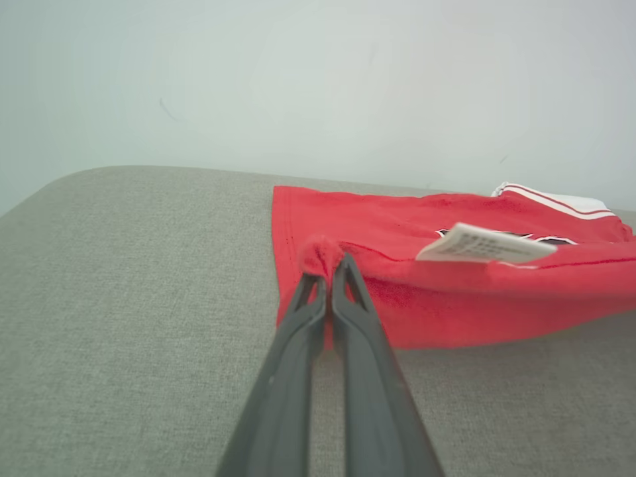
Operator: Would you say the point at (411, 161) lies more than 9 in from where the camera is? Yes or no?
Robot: yes
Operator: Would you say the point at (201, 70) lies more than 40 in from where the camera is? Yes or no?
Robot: no
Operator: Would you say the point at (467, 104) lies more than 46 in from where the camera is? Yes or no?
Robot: no
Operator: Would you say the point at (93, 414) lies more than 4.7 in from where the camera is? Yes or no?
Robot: yes
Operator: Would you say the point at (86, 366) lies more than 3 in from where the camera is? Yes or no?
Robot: yes
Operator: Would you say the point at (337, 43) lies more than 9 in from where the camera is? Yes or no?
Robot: yes
